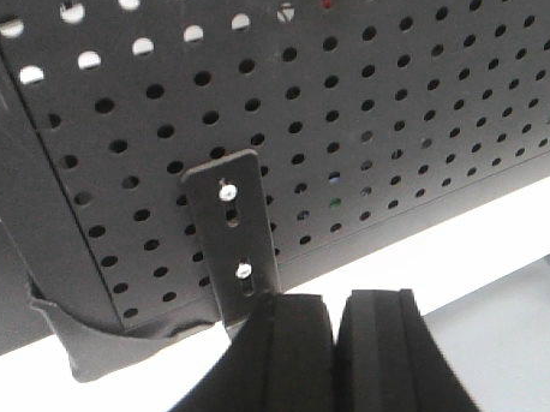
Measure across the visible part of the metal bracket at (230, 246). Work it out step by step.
Physical span ≈ 2.8 cm
Opposite edges: (204, 254), (270, 234)
Span in pixels = √((270 − 204)² + (254 − 234)²) = 69 px
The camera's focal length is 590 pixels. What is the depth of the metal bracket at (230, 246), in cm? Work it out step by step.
Depth = focal length × physical span ÷ span in pixels = 590 × 2.8 ÷ 69 = 23.9 cm
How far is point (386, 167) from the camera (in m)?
0.269
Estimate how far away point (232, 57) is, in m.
0.202
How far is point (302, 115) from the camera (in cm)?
23.0
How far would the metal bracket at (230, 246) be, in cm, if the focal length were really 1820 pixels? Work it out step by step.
Depth = focal length × physical span ÷ span in pixels = 1820 × 2.8 ÷ 69 = 73.9 cm
